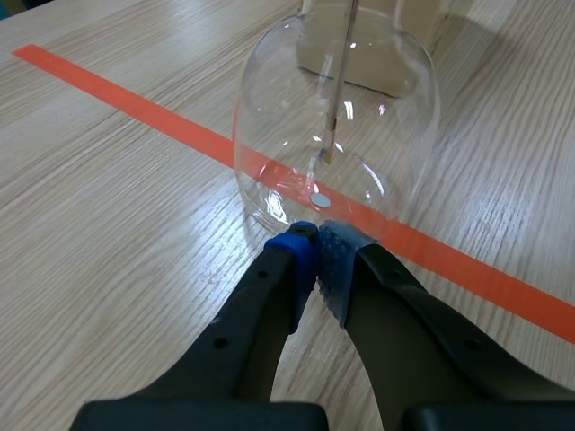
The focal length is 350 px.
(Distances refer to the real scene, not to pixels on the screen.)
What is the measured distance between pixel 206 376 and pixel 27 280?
149 millimetres

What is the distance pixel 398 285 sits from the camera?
101 mm

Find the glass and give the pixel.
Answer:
(269, 117)

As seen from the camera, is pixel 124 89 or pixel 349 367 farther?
pixel 124 89

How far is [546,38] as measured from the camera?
13.00 inches

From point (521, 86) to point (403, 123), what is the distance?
118 mm

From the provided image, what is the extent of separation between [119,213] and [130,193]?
0.015 meters

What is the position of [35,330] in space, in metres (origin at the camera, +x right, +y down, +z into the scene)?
(-0.114, 0.048, 0.156)

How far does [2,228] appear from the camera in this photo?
0.187 meters

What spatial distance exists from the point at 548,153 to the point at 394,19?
0.136m

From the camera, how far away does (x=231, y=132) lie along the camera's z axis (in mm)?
238

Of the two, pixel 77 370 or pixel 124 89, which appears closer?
pixel 77 370

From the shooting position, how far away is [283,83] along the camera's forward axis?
0.270 meters

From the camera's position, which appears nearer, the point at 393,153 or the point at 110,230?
the point at 110,230

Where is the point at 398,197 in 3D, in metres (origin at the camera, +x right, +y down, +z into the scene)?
(0.063, -0.015, 0.208)

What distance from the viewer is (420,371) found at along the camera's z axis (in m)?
0.088

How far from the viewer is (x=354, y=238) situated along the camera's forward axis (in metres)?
0.127

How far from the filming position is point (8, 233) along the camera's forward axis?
186 millimetres
